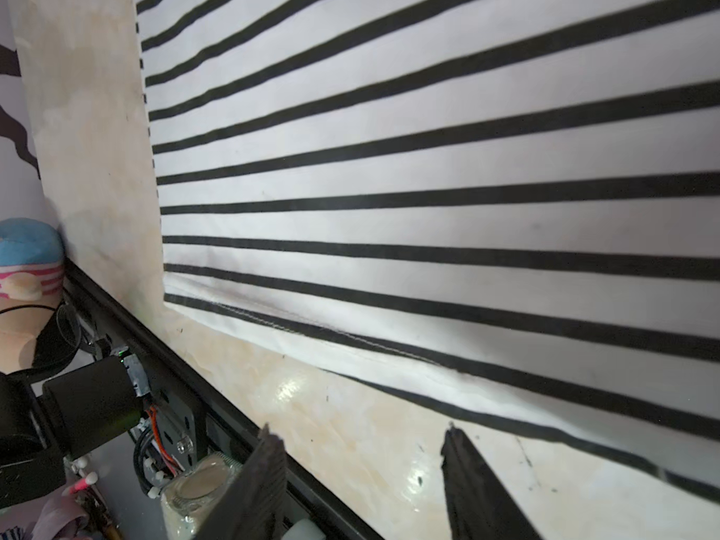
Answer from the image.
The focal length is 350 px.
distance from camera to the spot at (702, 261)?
8.3 cm.
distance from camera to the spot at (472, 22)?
9.9 cm.
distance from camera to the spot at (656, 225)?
8.7 cm.
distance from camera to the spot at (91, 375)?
29.1 cm.
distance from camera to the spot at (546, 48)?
9.1 cm.
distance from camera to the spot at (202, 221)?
21.7 cm.
